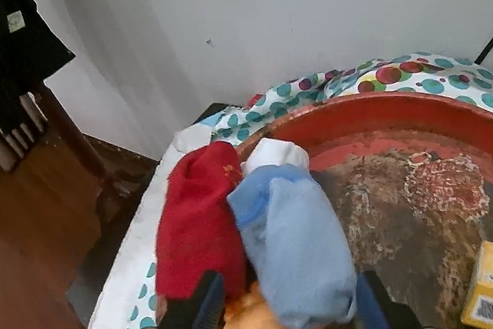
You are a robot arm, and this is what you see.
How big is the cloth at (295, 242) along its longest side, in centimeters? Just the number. 8.9
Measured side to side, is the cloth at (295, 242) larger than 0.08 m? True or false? false
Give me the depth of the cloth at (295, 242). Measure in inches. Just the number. 5.5
